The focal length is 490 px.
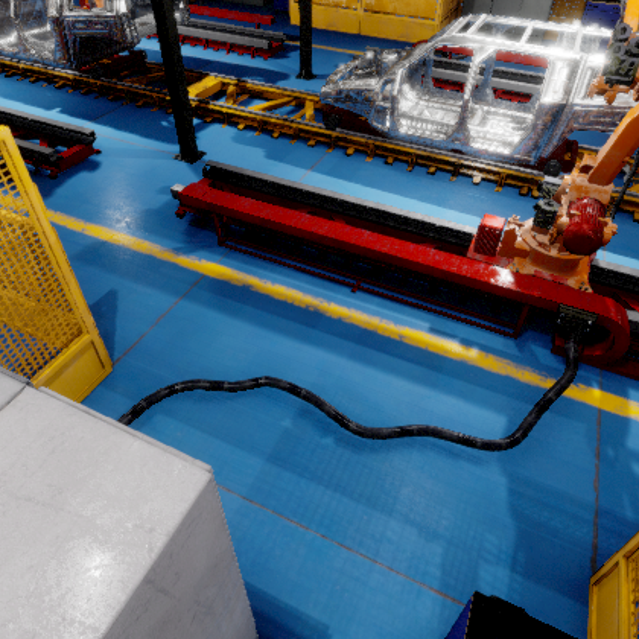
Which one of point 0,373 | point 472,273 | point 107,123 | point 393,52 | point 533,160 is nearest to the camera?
point 0,373

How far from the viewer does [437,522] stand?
3.52 meters

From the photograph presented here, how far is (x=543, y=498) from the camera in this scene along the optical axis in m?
3.63

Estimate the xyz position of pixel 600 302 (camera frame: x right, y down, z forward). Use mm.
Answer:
(2451, -166, 4163)

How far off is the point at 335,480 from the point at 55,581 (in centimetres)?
267

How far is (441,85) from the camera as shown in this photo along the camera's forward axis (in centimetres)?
917

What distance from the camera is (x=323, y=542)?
3.44 m

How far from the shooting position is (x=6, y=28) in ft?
30.9

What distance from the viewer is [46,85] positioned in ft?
29.8

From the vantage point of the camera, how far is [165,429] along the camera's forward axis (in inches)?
158

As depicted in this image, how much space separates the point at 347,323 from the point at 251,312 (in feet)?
3.17

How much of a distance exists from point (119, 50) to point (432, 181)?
689cm

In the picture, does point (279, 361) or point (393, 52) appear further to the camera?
point (393, 52)

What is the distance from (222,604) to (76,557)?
0.80 m

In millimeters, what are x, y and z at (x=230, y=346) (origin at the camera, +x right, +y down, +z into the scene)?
(-822, 225, 4620)

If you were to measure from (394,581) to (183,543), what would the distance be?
2.33 m

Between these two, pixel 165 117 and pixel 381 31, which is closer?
pixel 165 117

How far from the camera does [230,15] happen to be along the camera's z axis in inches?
429

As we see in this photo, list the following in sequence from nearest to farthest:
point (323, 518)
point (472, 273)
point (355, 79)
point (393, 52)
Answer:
point (323, 518), point (472, 273), point (355, 79), point (393, 52)

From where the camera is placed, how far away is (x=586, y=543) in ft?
11.2

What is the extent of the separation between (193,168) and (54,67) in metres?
4.42

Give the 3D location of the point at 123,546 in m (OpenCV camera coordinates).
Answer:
(-0.48, 0.55, 1.28)

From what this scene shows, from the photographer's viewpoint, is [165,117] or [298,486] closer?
[298,486]
